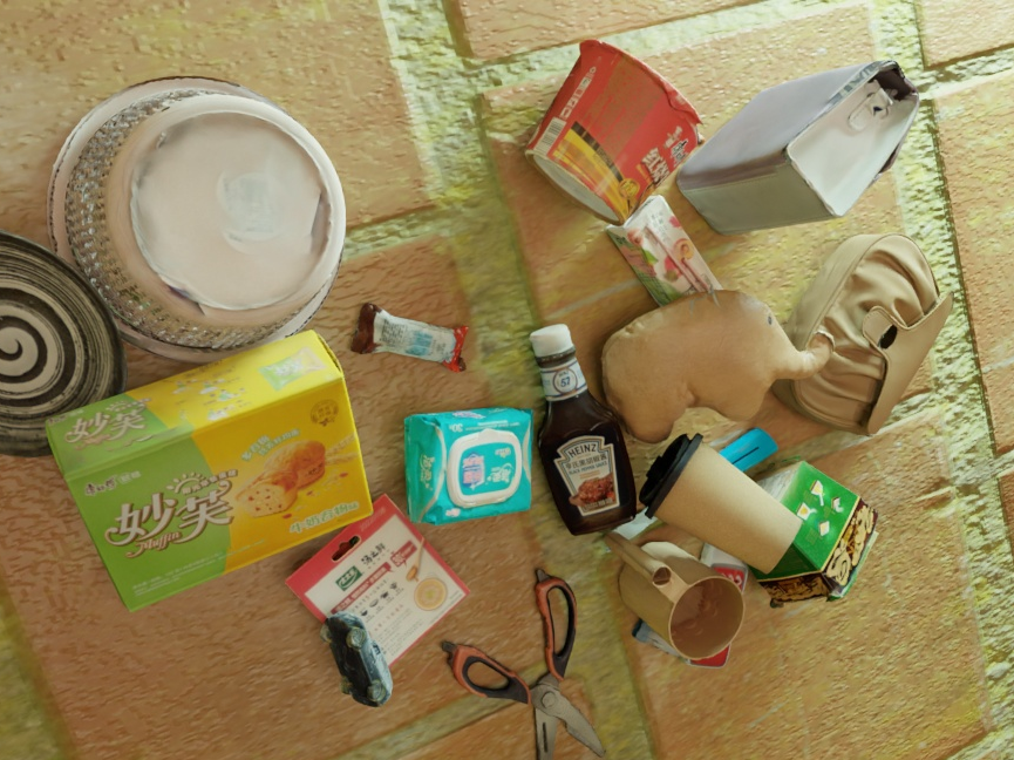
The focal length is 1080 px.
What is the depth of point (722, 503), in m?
0.952
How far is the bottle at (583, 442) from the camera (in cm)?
99.9
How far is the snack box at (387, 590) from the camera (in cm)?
94.5
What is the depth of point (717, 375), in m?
0.964
